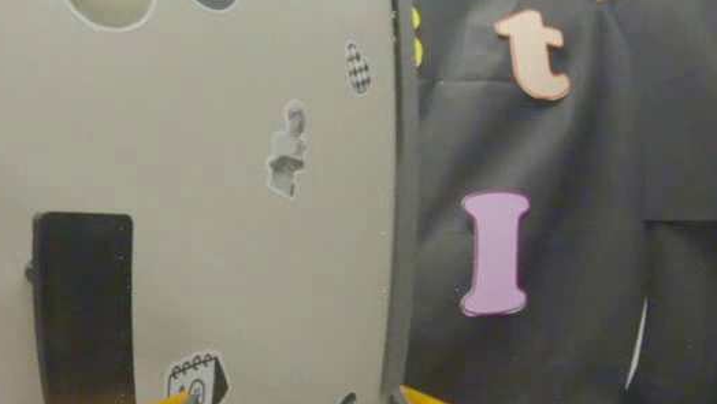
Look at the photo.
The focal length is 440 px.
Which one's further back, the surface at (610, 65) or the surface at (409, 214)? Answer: The surface at (610, 65)
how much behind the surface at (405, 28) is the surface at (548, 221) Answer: 0.485 metres
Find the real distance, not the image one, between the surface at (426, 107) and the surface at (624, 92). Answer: 0.547 metres
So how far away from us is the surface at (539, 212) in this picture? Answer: 0.938 metres
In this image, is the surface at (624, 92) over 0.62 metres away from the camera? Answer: Yes
